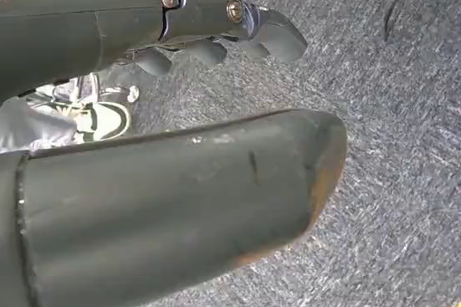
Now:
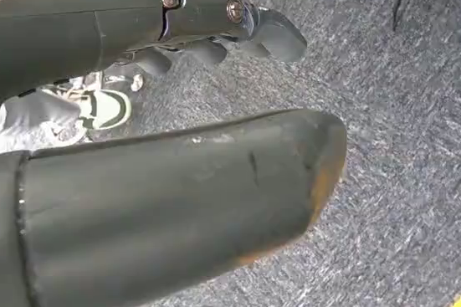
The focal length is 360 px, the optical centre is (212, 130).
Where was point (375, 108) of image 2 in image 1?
[369, 117]
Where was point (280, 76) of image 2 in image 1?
[275, 86]
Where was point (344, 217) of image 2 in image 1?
[341, 226]
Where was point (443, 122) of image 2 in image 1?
[436, 131]
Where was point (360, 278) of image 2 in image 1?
[359, 286]
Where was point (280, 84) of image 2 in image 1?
[275, 94]
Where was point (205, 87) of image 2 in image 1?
[201, 97]
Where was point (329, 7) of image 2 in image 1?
[321, 18]
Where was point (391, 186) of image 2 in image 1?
[388, 194]
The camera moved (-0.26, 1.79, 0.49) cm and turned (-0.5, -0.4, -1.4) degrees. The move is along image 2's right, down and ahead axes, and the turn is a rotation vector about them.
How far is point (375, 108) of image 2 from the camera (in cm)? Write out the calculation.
Same point in image 1: (369, 117)
Lens distortion: small
Corrected for the turn = (369, 117) rotated by (0.5, 0.4, 1.4) degrees = (372, 118)
Parallax in y = 118 - 108 = 10 px
Pixels from centre = 118 - 130 = -12 px
Depth = (focal length × move down - pixels from centre × move ahead) / parallax = (360 × 1.79 - (-12) × 0.49) / 10 = (644.4 - (-5.88)) / 10 = 650.28 / 10 = 65.0 cm
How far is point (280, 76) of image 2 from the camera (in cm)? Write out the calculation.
Same point in image 1: (275, 86)
Lens distortion: small
Corrected for the turn = (275, 86) rotated by (0.5, 0.4, 1.4) degrees = (279, 84)
Parallax in y = 84 - 76 = 8 px, too small to triangulate
Depth by eye ≈ 78.8 cm
